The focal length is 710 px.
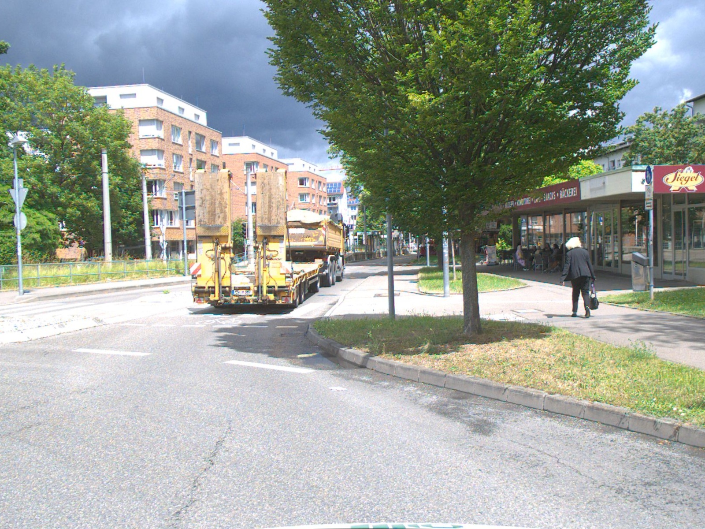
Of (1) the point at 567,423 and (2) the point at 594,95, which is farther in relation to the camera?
(2) the point at 594,95

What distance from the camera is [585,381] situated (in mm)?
7552

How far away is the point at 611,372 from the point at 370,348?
3687mm

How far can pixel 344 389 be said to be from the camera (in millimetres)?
8386

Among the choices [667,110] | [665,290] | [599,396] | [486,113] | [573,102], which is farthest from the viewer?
[667,110]

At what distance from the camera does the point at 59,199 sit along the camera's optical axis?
46.4 meters

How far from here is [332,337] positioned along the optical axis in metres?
12.1

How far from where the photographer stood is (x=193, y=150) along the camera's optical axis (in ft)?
256

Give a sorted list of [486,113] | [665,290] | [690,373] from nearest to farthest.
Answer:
[690,373]
[486,113]
[665,290]

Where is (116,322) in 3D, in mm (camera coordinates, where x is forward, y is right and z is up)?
(16728, -5483, -1294)

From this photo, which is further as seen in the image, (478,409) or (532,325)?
(532,325)

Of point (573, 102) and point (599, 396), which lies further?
point (573, 102)

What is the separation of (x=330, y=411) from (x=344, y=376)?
214 cm

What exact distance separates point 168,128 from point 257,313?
57.2 m

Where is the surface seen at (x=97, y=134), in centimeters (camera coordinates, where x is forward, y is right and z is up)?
(4903, -1743, 850)

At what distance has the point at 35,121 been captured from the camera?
47.3 meters

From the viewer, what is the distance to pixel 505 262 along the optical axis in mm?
43085

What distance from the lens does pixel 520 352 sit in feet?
30.7

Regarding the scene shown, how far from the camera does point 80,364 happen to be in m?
10.8

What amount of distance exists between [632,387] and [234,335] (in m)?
8.60

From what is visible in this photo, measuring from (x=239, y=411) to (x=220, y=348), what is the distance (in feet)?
16.0

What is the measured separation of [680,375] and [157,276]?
33.7 m

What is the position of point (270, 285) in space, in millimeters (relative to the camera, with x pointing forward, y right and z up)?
(17638, -2019, -499)
